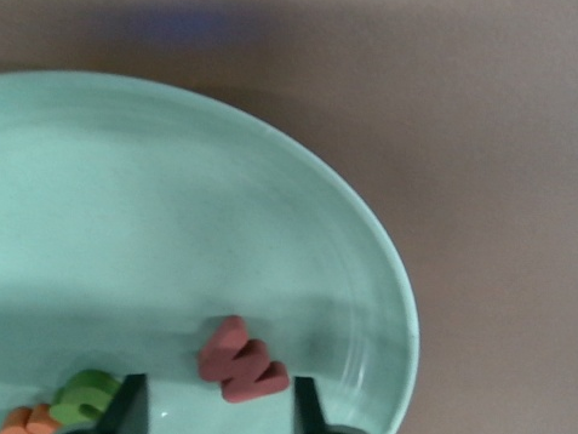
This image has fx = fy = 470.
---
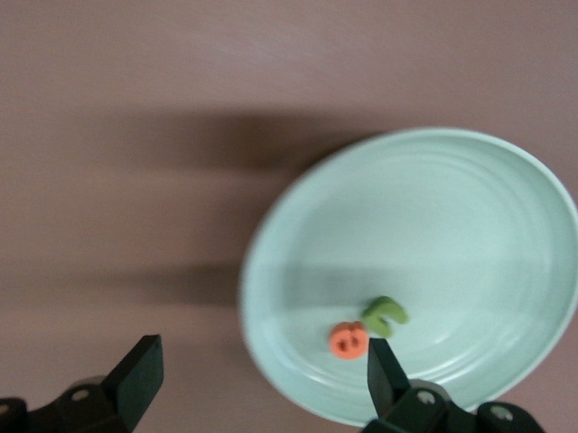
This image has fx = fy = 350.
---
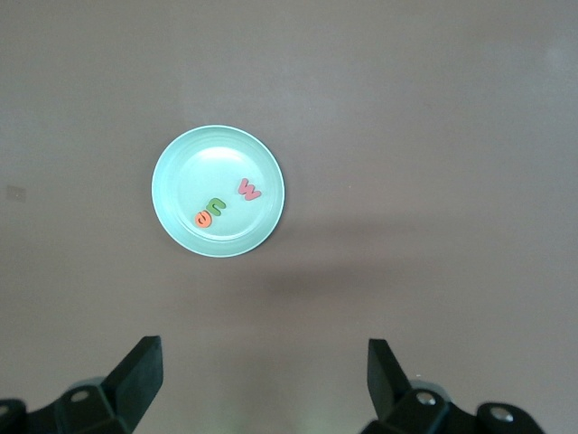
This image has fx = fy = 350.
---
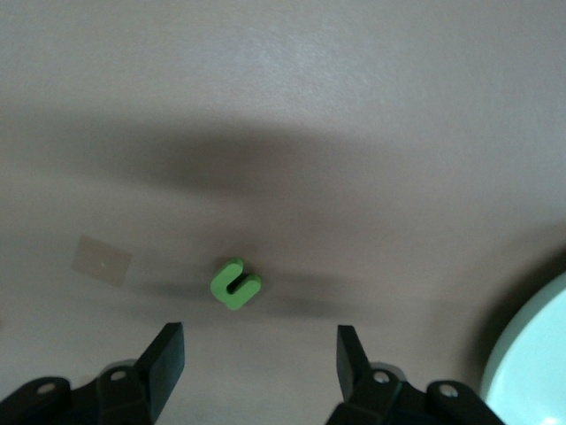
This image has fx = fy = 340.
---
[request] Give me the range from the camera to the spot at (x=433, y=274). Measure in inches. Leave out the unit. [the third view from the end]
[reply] 8.7
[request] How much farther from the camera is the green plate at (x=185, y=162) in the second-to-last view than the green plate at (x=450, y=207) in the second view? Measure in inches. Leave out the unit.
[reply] 13.0
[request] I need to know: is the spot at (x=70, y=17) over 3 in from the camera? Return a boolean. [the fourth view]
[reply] True
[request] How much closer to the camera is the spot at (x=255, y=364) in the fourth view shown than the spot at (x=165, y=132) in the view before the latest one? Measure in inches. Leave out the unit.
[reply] 12.4
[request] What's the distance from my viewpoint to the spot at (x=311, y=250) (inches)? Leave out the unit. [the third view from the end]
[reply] 8.3
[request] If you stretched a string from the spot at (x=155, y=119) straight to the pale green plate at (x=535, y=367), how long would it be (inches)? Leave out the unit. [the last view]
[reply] 10.8
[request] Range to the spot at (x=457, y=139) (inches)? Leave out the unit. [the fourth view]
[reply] 7.2
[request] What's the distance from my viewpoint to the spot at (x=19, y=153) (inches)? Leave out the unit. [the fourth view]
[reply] 6.9
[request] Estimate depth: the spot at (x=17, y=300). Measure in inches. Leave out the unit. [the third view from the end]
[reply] 8.7
